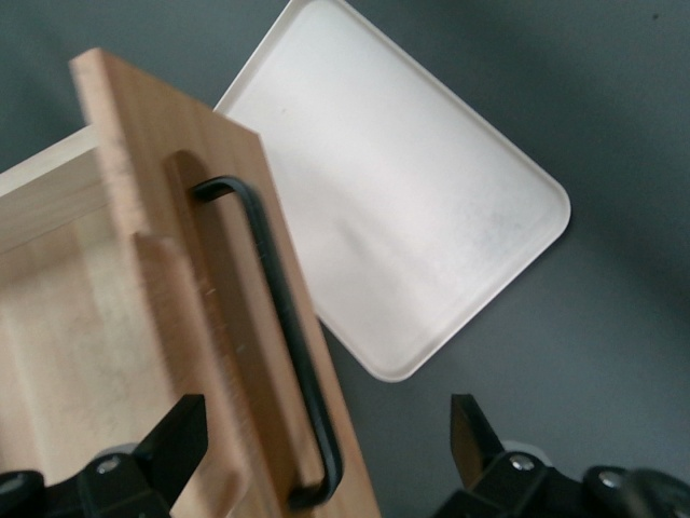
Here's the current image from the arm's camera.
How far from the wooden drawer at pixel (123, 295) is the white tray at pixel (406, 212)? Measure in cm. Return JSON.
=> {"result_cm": 27.9}
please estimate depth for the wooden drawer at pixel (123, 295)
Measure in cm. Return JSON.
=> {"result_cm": 27.1}
